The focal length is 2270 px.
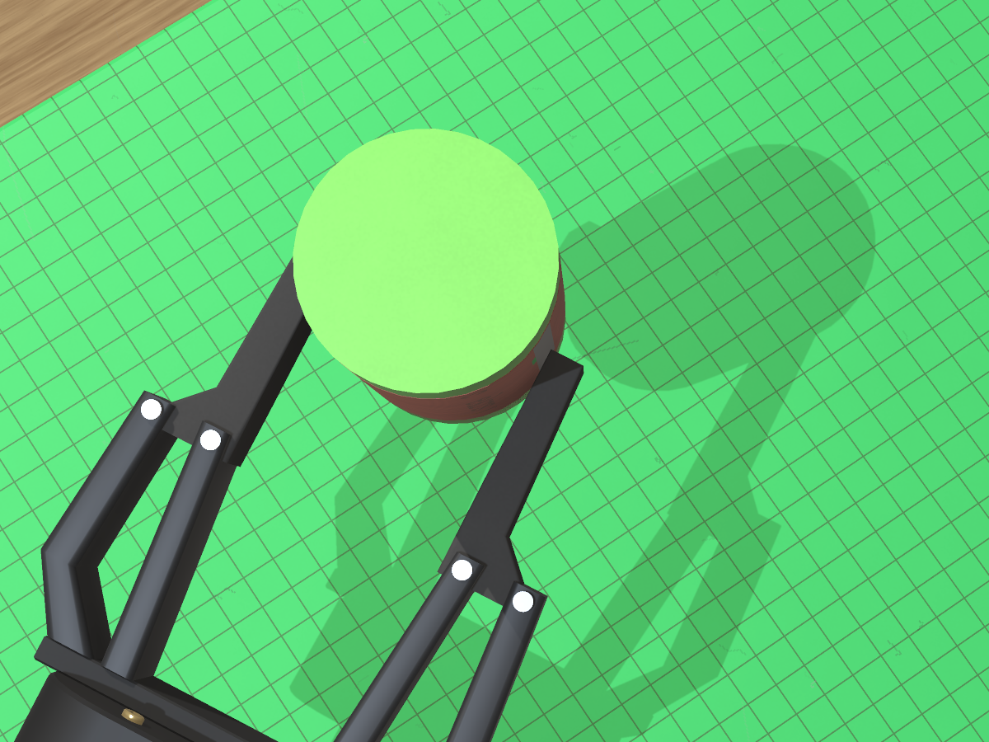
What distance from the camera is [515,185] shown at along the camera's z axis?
0.448 meters

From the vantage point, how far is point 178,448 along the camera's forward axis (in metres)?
0.722

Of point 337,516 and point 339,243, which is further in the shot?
point 337,516

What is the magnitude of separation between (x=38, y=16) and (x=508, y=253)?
1279 mm

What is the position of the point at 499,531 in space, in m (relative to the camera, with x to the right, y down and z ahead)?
(0.001, 0.035, 0.501)

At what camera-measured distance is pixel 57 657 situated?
0.502m

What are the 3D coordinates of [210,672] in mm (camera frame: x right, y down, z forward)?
(-88, 94, 706)

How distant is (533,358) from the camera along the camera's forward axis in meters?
0.476

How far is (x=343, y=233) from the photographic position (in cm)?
44.8

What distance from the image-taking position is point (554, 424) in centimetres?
50.3

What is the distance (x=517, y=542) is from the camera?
2.359 ft

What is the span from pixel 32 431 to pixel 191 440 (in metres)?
0.230

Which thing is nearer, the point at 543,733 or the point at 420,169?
the point at 420,169

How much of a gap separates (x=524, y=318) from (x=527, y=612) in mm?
82

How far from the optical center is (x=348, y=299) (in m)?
0.447

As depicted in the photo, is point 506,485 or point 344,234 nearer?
point 344,234

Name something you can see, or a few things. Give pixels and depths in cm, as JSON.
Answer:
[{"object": "bottle", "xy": [433, 274], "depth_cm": 44.7}]

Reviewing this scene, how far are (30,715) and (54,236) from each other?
0.898ft
